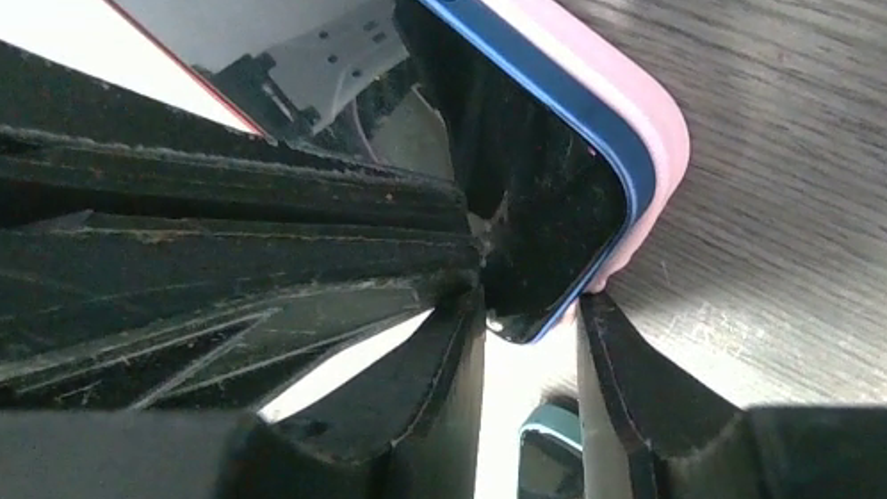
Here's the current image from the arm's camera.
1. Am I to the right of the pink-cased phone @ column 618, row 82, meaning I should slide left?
No.
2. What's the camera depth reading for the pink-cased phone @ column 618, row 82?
~4.1 in.
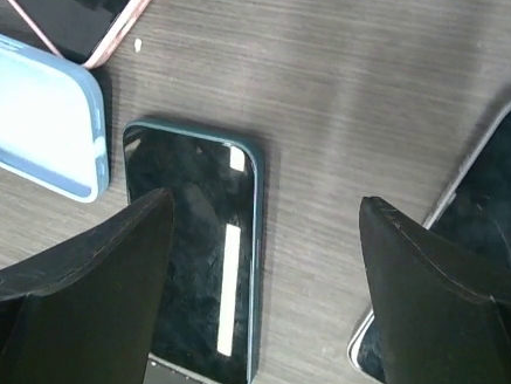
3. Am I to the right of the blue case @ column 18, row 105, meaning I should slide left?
Yes.
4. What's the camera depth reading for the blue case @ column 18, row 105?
~9.7 in.
